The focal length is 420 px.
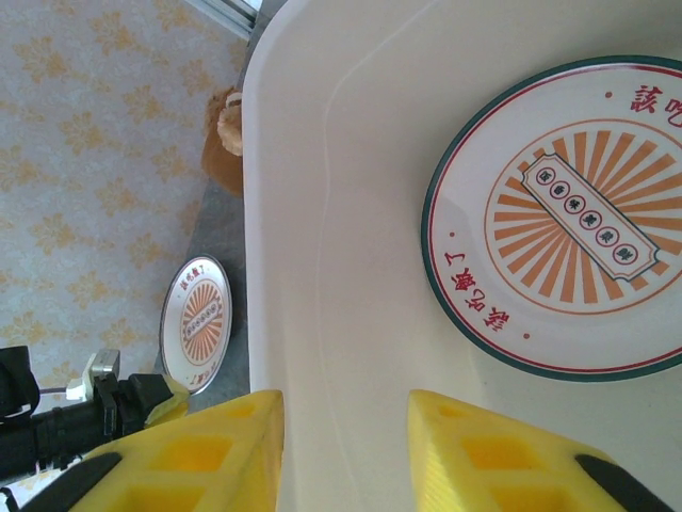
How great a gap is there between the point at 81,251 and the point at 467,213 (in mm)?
558

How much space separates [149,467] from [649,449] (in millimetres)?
258

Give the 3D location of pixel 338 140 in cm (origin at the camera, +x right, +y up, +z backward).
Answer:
(-0.4, 6.8, -25.3)

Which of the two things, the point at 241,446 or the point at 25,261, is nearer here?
the point at 241,446

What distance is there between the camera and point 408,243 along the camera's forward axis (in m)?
0.28

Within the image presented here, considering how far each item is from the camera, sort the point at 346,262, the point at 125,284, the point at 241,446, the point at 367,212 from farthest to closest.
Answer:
the point at 125,284
the point at 367,212
the point at 346,262
the point at 241,446

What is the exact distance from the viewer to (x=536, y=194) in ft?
0.82

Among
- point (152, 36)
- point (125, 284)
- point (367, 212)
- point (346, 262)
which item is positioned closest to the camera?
point (346, 262)

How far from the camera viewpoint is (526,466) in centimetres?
6.6

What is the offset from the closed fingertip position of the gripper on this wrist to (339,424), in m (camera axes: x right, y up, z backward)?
(-0.003, -0.042, -0.094)

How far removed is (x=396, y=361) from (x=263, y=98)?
160 mm

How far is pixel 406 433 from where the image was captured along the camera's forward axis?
0.22m

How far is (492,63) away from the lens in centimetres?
24.8

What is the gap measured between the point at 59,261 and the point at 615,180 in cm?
65.2

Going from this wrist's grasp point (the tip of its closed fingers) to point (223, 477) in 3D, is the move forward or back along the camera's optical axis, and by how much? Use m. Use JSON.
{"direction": "back", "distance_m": 0.036}

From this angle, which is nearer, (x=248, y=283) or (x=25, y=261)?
(x=248, y=283)

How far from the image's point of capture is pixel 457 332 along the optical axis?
11.27 inches

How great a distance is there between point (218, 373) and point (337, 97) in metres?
0.38

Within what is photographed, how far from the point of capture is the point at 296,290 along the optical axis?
195 millimetres

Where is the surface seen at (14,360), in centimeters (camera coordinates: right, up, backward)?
(-31.8, -10.3, -39.7)

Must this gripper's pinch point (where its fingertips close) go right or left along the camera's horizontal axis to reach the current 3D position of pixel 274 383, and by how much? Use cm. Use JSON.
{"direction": "left", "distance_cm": 3.0}

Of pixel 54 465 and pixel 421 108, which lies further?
pixel 54 465

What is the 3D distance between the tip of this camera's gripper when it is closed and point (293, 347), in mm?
92

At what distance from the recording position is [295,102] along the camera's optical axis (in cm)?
23.3

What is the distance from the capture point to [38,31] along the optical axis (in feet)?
1.67

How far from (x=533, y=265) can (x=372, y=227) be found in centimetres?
9.8

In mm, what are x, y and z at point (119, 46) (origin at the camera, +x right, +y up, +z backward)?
(-310, 283, -568)
